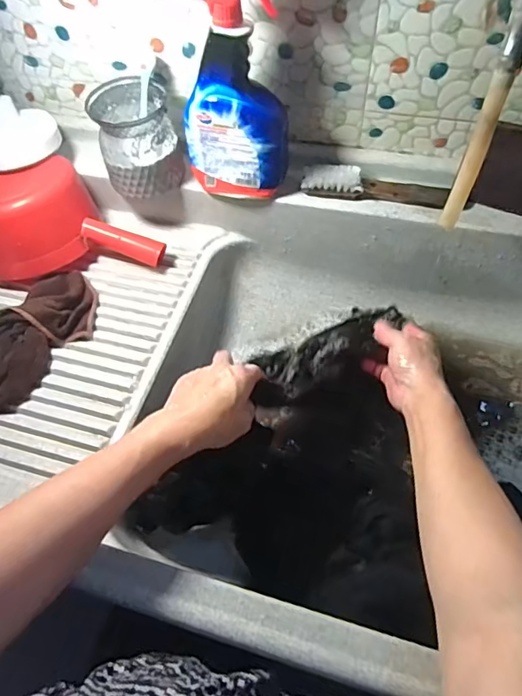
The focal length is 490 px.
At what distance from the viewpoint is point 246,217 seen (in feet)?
2.259

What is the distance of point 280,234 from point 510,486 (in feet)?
1.366

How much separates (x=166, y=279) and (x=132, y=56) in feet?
0.965

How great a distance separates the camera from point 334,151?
2.091ft

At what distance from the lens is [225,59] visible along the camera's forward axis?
50.1cm

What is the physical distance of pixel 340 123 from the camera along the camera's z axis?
61.0cm

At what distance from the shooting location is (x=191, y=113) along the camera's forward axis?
0.555m

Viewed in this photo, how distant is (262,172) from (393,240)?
0.195 meters

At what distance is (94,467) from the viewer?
15.32 inches

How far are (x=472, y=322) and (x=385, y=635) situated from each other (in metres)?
0.459

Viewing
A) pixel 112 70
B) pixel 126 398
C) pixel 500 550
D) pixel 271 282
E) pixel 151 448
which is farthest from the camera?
pixel 271 282

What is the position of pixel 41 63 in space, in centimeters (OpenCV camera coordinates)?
(-30.7, -39.8, 63.5)

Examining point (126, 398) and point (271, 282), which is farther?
point (271, 282)

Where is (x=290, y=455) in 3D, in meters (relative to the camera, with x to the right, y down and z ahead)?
(0.034, 0.123, 0.596)

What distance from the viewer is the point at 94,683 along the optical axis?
29.8 cm

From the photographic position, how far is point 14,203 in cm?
58.2

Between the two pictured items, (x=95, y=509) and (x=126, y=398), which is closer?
(x=95, y=509)

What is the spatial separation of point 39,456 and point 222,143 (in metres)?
0.407

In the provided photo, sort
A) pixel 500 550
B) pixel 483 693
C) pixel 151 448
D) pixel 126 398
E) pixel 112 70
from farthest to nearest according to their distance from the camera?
1. pixel 112 70
2. pixel 126 398
3. pixel 151 448
4. pixel 500 550
5. pixel 483 693

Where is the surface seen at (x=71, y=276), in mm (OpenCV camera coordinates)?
(-254, -98, 640)

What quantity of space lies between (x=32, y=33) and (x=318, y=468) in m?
0.665

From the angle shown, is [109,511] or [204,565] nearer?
[109,511]

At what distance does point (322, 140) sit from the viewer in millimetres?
640
